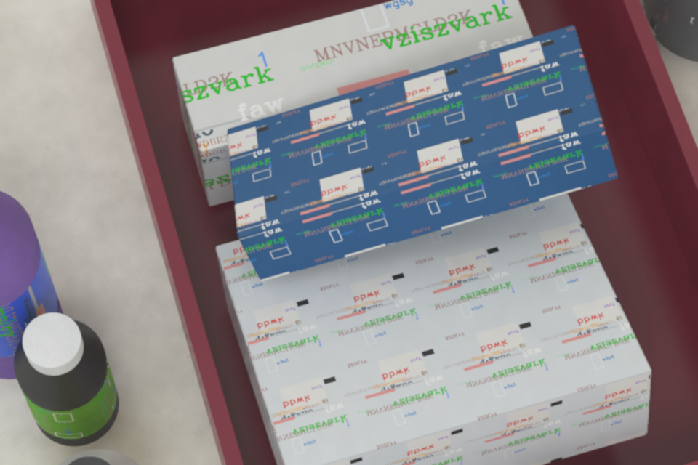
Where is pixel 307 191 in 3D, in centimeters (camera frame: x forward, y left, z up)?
(110.3, 2.2, 2.2)

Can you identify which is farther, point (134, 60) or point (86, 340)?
point (134, 60)

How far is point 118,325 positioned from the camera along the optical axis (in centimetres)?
118.8

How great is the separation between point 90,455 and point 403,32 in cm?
30.8

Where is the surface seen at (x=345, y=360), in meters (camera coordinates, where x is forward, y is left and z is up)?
(1.087, 0.002, -0.067)

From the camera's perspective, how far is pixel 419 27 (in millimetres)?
1182

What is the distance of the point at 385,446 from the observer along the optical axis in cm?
105.1

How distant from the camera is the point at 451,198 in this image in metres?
1.09

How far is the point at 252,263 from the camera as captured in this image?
1112 mm

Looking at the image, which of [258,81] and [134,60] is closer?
[258,81]

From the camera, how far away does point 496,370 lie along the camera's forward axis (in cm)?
107.6

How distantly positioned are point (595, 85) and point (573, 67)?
0.14 metres

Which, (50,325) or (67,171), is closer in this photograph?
(50,325)

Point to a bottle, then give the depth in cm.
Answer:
[66,380], 107.7 cm

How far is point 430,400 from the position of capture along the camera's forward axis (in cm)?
106.7

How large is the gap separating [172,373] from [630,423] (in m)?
0.26

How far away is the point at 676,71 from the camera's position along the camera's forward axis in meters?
1.25

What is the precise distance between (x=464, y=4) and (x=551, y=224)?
0.14 metres
